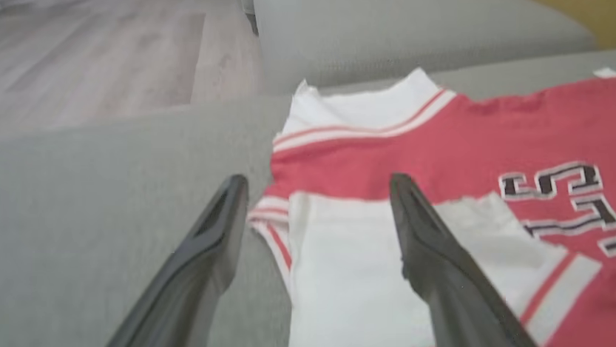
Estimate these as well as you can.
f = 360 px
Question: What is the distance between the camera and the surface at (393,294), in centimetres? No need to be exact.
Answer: 17

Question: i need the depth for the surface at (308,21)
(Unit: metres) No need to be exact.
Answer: 0.65

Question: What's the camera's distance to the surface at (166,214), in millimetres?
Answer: 228

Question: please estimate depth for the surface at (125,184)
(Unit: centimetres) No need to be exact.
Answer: 26

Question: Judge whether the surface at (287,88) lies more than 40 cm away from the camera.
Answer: Yes.

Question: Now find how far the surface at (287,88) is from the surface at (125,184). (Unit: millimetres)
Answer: 395

